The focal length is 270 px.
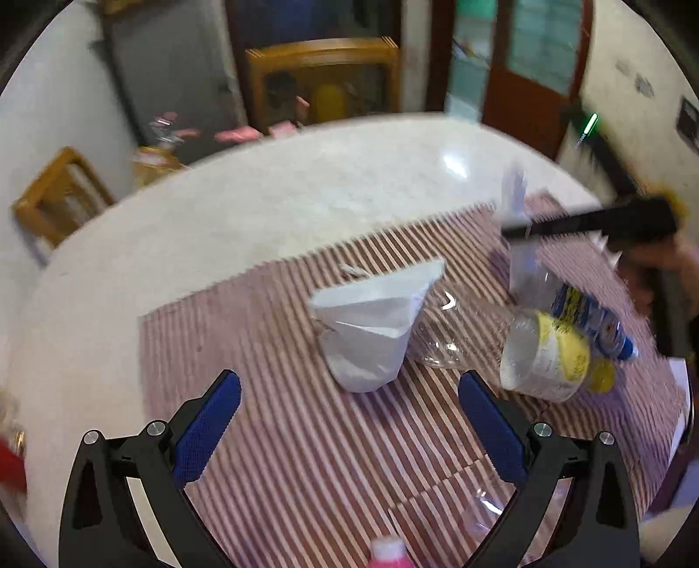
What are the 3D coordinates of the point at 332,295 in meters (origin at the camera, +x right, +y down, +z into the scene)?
(-0.011, 0.000, 0.191)

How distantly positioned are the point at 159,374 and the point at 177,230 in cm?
20.2

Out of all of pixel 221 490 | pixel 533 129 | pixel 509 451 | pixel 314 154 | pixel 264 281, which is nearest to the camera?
pixel 509 451

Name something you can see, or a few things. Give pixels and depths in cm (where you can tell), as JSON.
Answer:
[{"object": "placemat", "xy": [305, 436], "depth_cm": 17.1}, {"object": "round marble table", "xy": [284, 206], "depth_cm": 31.5}, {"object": "tissue", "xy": [516, 192], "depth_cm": 21.7}, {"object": "yellow label", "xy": [542, 353], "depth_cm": 14.6}, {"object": "pink bottle cap", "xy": [387, 550]}, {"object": "crumpled white paper cup", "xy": [371, 331], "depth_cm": 17.3}]

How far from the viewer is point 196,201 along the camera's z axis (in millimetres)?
340

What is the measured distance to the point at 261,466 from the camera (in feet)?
0.517

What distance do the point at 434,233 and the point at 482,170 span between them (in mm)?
206

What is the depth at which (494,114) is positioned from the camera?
149.2cm

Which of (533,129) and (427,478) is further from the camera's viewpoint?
(533,129)

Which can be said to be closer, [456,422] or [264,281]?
[456,422]

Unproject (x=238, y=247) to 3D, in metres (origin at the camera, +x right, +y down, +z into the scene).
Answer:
(-0.122, -0.053, 0.277)

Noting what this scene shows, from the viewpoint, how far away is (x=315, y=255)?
0.870 feet

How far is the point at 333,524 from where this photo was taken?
0.438ft

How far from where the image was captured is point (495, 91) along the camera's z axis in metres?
1.355

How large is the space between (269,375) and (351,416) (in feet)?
0.231

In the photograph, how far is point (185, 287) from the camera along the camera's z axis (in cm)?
24.9

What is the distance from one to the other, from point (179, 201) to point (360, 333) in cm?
36.4

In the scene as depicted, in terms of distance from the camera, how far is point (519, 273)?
22.1 cm
